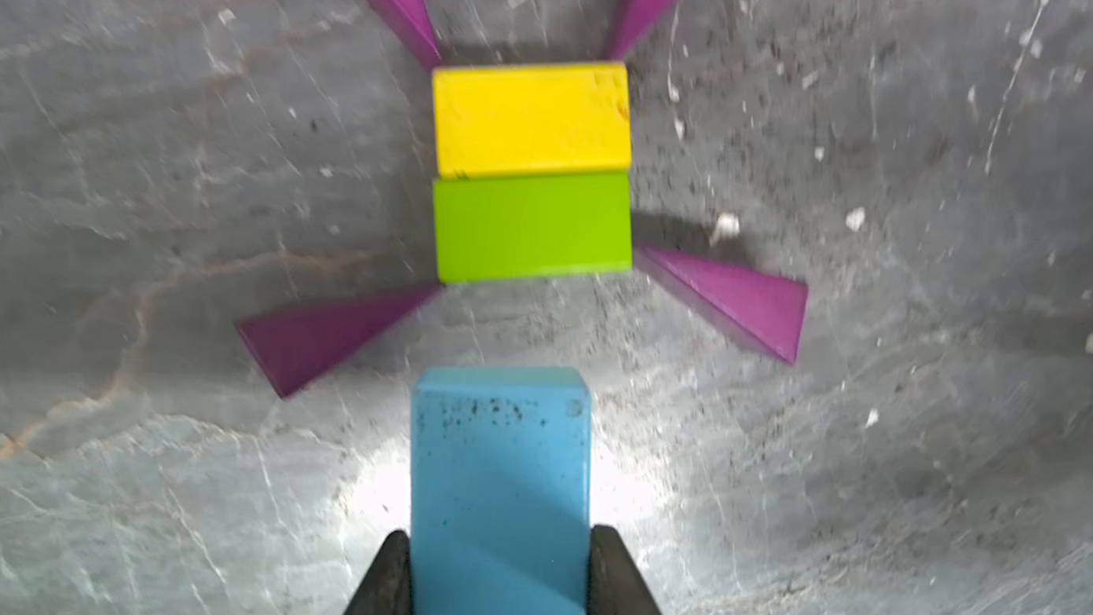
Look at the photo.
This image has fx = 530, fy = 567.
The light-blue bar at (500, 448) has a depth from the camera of 0.08 m.
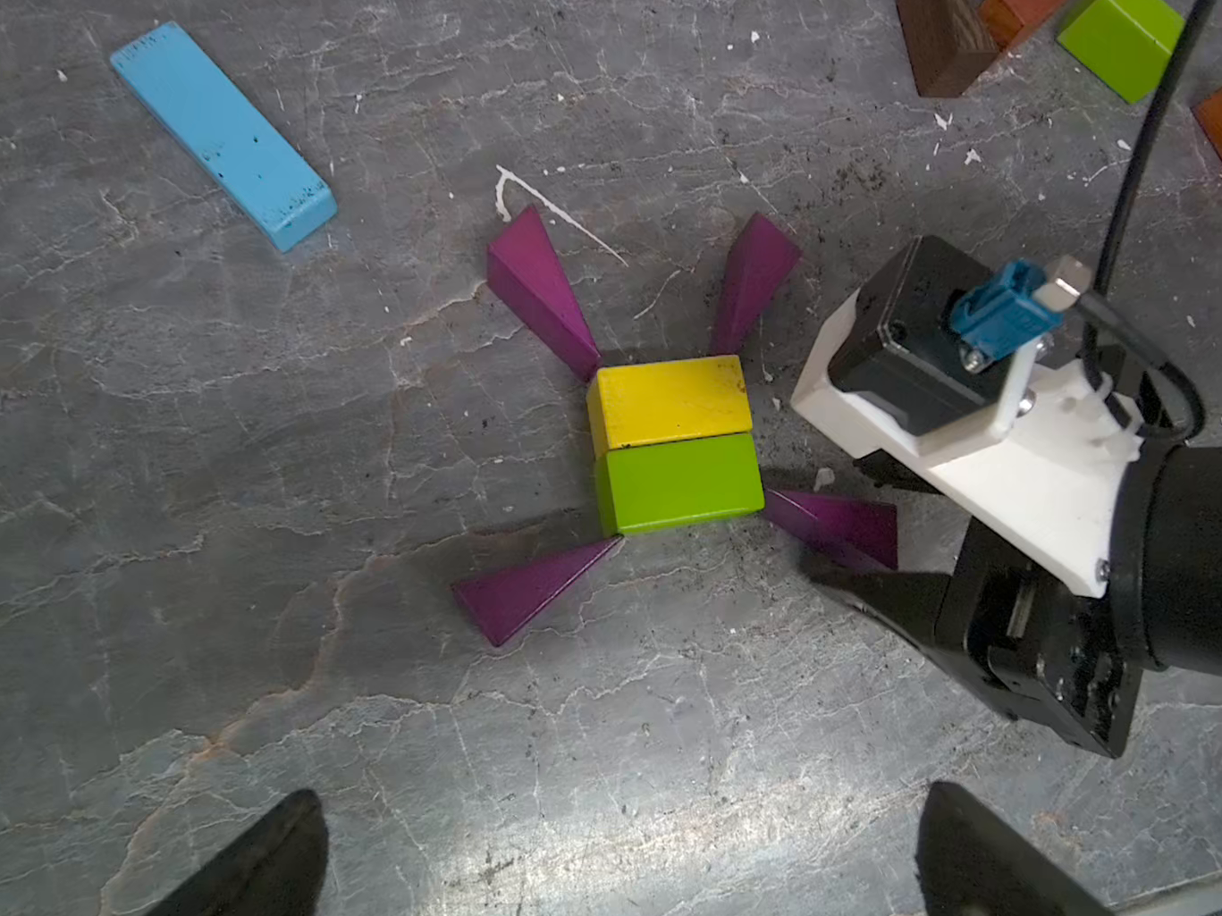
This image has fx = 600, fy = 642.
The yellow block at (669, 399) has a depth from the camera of 0.23 m.
